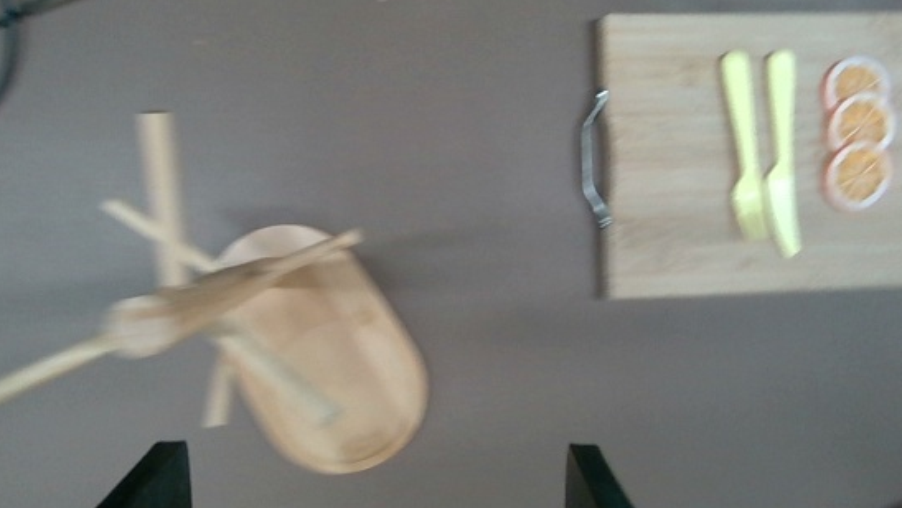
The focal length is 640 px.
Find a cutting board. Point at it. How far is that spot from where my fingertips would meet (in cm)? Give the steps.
Where the fingertips would meet: at (377, 481), depth ≈ 16.4 cm
Cutting board: at (673, 241), depth ≈ 53.9 cm
Ahead = object depth - fingertip depth = 53.9 - 16.4 = 37.5 cm
Right of the fingertips ≈ 22.7 cm
Down from the fingertips ≈ -6.1 cm
Straight-line distance = sqrt(ahead^2 + right^2 + down^2) = sqrt(37.5^2 + 22.7^2 + (-6.1)^2) = 44.3 cm
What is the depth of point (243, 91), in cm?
52.9
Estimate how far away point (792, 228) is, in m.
0.542
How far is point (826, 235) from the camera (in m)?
0.548
